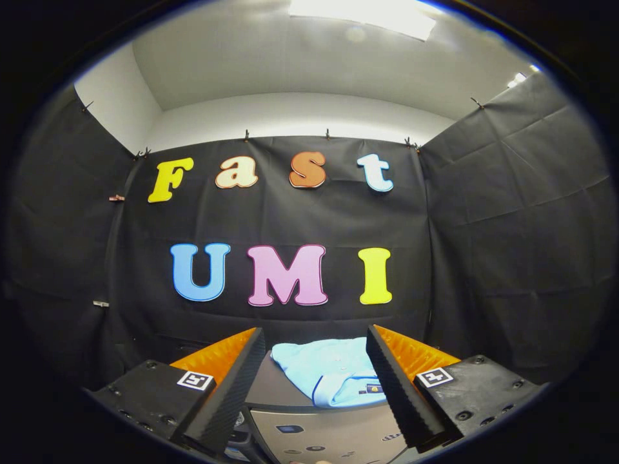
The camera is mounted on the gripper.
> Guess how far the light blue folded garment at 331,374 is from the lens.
329 mm
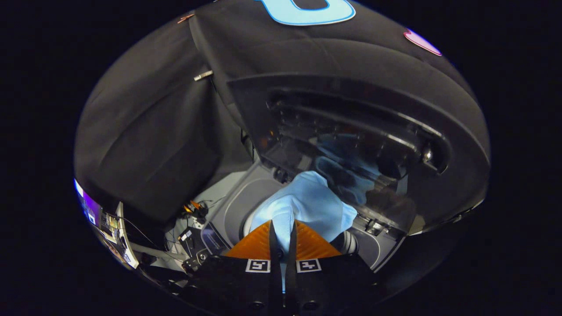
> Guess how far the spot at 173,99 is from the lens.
532 mm
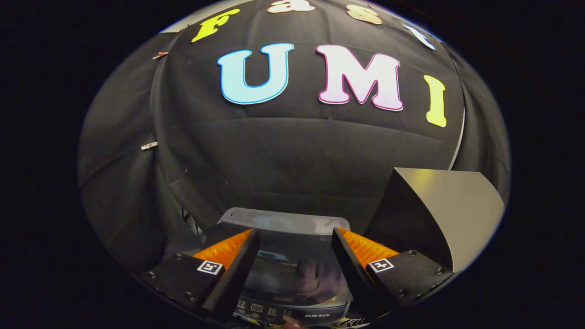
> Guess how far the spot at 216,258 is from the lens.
80 mm
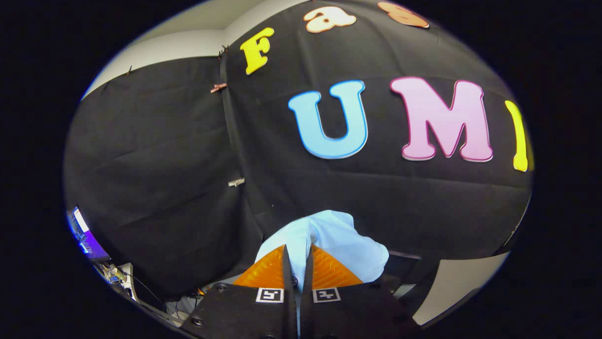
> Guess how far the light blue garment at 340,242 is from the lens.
137 mm
